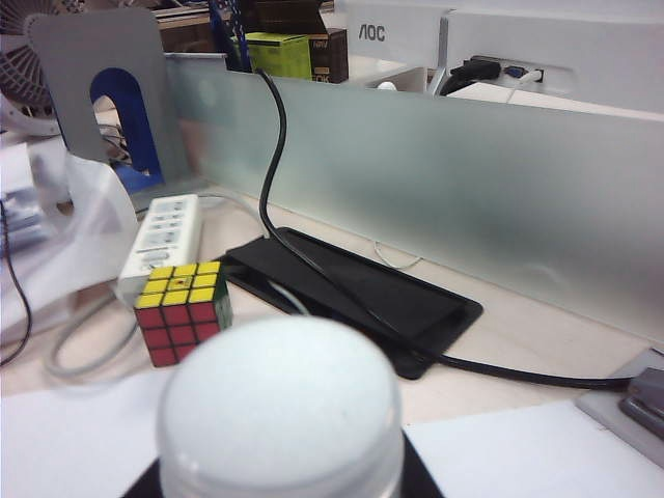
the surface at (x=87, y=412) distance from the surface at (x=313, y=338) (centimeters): 31.4
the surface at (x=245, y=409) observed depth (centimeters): 8.2
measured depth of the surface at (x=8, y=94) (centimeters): 68.4
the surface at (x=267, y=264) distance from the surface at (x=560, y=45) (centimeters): 35.3
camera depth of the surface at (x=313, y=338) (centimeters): 9.4
